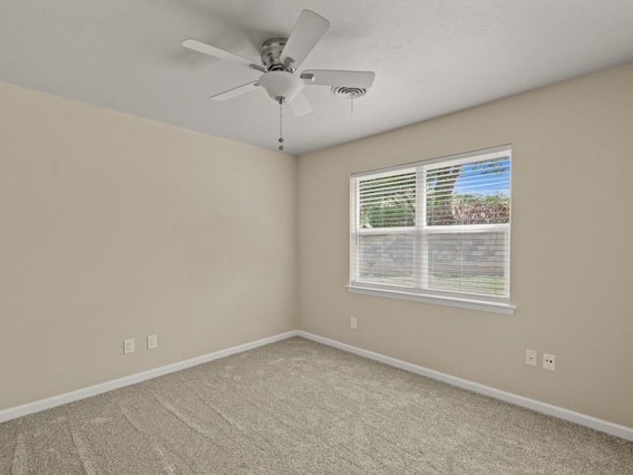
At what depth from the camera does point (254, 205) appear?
4.05 metres

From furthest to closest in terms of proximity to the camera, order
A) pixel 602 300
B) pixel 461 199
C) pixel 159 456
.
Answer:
pixel 461 199, pixel 602 300, pixel 159 456

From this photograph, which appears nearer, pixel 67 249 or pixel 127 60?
pixel 127 60

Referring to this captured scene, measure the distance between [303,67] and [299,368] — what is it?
8.68 feet

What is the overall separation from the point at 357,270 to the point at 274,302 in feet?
3.64

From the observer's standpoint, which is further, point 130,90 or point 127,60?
point 130,90

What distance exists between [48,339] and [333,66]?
2856mm

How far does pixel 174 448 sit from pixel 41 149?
2329mm

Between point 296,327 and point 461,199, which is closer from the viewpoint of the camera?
point 461,199

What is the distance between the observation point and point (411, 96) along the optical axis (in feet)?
8.88

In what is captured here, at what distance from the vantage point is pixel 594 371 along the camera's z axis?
95.4 inches

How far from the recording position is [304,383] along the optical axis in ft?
10.1

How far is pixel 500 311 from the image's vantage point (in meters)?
2.81

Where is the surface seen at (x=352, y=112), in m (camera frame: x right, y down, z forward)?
(0.31, -1.07, 3.01)

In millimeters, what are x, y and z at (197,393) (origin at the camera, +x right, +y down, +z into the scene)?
(-983, 1283, 2853)

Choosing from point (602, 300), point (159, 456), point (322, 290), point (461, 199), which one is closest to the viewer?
point (159, 456)

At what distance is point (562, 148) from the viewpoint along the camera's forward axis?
254 centimetres

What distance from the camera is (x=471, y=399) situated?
2.82 metres

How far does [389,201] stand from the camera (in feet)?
12.0

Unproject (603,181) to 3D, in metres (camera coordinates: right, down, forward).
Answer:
(1.89, -0.37, 2.38)

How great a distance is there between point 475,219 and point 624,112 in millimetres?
1149

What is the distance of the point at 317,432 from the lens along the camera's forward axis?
2.33 m

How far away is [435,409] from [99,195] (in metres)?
3.15
